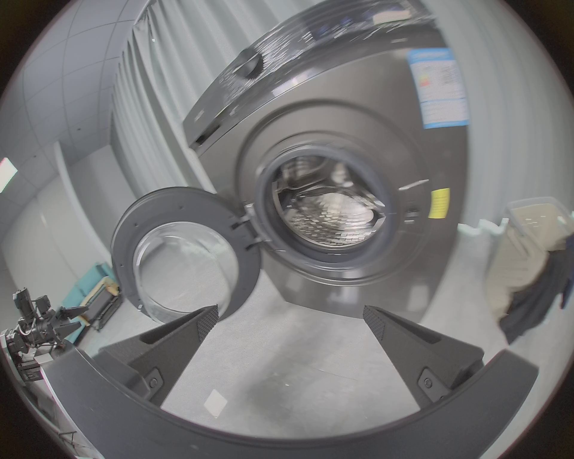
Between the point at 407,131 and the point at 308,262, the one that lies farther from the camera is the point at 308,262.
Straight-line distance, the point at 353,300 to the point at 158,134: 1778 mm.
When the point at 183,220 and the point at 377,177 are compared by camera distance, the farther is the point at 183,220.
